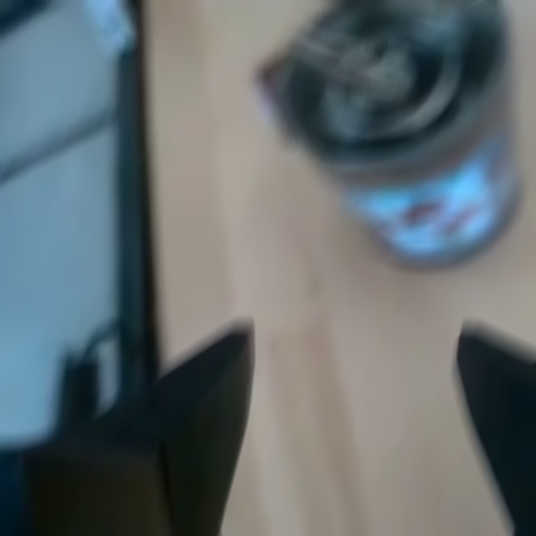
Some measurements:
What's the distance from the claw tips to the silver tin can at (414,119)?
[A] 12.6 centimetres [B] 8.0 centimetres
B
